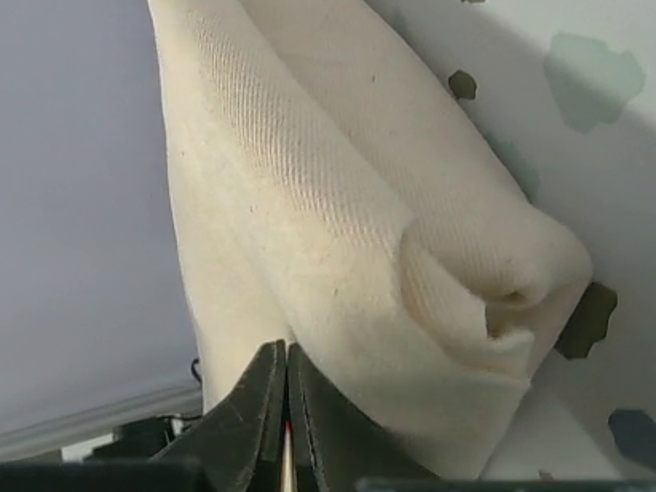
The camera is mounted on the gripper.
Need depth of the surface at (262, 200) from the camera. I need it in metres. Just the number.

0.124

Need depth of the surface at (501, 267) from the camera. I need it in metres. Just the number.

0.108

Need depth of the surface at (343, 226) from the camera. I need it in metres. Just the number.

0.111

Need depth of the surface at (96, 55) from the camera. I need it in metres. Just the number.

0.616

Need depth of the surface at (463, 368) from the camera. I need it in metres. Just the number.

0.112

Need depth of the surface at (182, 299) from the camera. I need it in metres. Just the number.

0.855

